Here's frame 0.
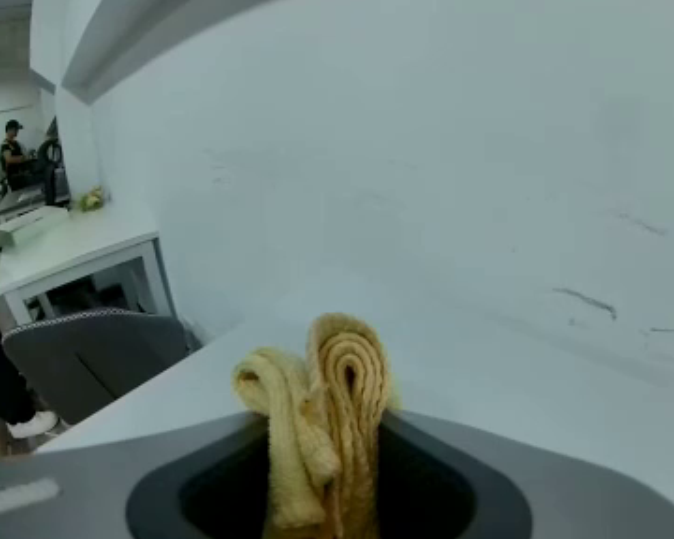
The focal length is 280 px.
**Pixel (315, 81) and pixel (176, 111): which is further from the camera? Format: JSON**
{"result": "pixel (176, 111)"}

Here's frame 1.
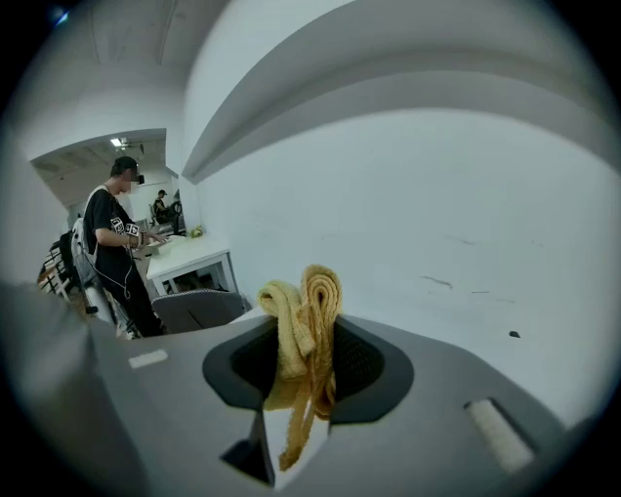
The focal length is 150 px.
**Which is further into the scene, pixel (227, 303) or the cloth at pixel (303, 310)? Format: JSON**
{"result": "pixel (227, 303)"}

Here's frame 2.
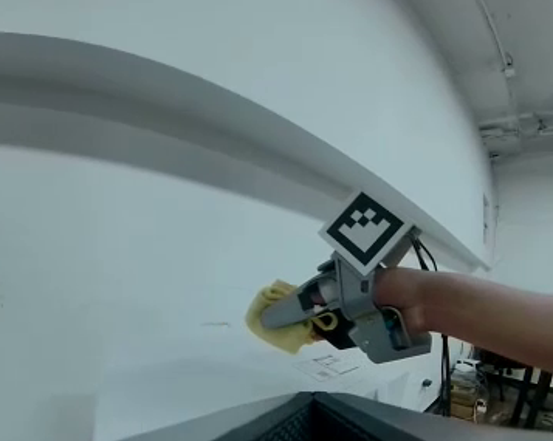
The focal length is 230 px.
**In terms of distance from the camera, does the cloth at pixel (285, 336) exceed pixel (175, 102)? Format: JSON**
{"result": false}

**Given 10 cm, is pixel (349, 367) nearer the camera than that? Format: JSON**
{"result": false}

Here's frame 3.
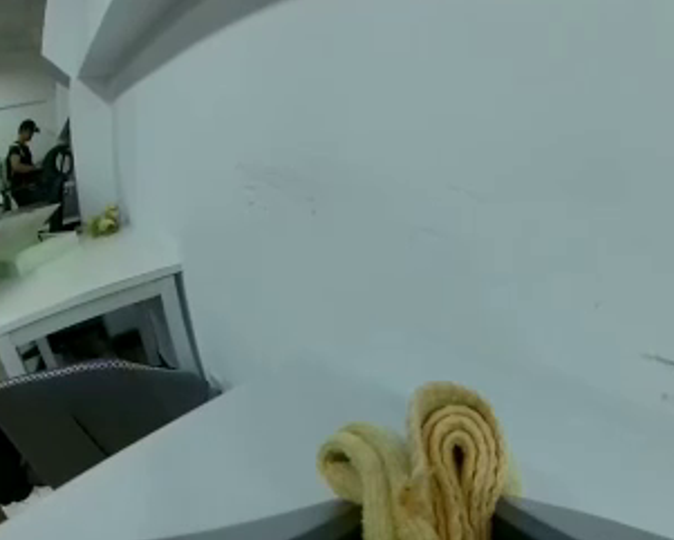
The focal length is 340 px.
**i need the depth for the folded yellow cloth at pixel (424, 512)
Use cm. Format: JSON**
{"result_cm": 6.8}

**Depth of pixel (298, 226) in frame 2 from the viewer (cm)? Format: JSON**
{"result_cm": 74.4}

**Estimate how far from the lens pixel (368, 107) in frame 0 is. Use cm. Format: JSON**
{"result_cm": 33.9}

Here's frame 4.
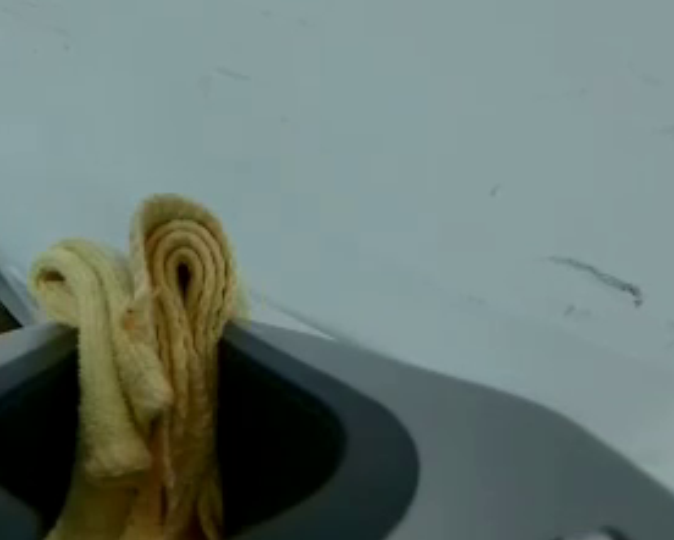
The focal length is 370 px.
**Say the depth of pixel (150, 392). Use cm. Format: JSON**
{"result_cm": 8.3}

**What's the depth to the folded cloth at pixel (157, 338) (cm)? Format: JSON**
{"result_cm": 8.5}

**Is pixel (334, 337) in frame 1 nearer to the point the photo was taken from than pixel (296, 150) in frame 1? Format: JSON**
{"result": true}

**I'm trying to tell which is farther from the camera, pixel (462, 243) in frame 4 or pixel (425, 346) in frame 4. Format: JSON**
{"result": "pixel (425, 346) in frame 4"}

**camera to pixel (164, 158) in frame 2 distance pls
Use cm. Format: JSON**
{"result_cm": 55.9}

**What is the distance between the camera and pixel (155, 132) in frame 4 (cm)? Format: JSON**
{"result_cm": 28.4}

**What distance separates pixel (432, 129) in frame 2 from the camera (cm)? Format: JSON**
{"result_cm": 115.7}

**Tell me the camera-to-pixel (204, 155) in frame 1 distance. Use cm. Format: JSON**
{"result_cm": 85.4}

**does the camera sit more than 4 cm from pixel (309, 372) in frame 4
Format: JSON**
{"result": true}

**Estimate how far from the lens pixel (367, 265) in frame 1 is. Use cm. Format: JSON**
{"result_cm": 35.8}

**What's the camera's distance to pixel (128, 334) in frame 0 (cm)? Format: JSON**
{"result_cm": 50.3}

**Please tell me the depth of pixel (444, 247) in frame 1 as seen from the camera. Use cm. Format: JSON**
{"result_cm": 23.2}

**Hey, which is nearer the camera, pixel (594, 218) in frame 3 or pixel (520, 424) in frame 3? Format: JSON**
{"result": "pixel (594, 218) in frame 3"}

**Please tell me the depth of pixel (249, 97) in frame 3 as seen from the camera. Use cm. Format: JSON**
{"result_cm": 60.3}

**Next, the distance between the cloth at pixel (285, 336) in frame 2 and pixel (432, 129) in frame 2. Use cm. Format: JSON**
{"result_cm": 141.8}

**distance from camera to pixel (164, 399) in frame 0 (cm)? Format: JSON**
{"result_cm": 13.6}

